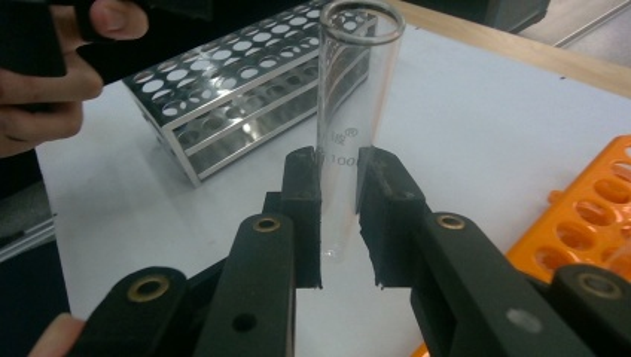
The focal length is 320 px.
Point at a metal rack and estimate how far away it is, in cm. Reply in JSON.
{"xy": [246, 82], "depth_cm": 27.2}
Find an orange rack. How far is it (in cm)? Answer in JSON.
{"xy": [594, 216], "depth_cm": 18.2}
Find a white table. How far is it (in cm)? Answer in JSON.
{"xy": [476, 127], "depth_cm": 31.1}
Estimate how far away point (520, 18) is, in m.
1.61
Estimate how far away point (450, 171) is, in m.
0.28
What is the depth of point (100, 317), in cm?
5.2
